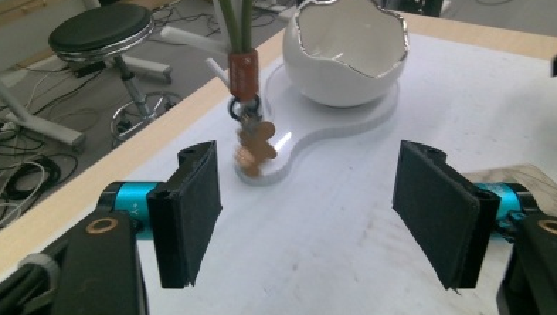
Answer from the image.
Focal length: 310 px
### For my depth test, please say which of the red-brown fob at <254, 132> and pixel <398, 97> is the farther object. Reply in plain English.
Between the red-brown fob at <254, 132> and pixel <398, 97>, the more distant from the lens is pixel <398, 97>.

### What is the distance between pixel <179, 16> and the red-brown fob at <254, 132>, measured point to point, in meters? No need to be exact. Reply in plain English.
The vector from pixel <179, 16> to the red-brown fob at <254, 132> has a length of 2.27 meters.

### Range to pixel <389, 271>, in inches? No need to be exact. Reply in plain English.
The camera sees pixel <389, 271> at a depth of 9 inches.

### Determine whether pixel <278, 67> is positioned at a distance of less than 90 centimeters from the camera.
Yes

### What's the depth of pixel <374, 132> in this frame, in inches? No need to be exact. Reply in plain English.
Measured from the camera, pixel <374, 132> is 14 inches away.

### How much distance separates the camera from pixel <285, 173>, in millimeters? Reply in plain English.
Pixel <285, 173> appears at a camera distance of 312 millimeters.

